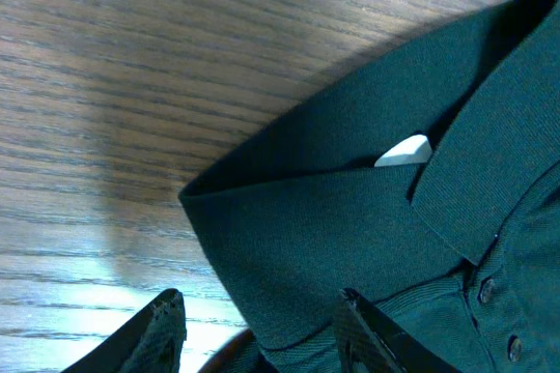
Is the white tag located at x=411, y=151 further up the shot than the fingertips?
Yes.

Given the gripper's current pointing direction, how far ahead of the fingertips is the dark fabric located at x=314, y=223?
1.8 in forward.

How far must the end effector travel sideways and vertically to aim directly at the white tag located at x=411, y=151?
2.7 in right and 0.8 in up in the gripper's frame.

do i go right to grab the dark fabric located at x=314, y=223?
Yes

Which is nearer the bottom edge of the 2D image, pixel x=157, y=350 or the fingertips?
Pixel x=157, y=350 is nearer the bottom of the 2D image than the fingertips.

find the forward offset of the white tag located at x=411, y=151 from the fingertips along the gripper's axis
About 2.8 in, forward only.

